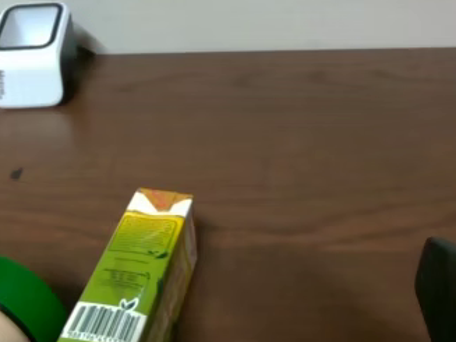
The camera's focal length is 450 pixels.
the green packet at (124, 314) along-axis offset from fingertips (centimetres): 8.0
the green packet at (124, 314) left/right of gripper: left
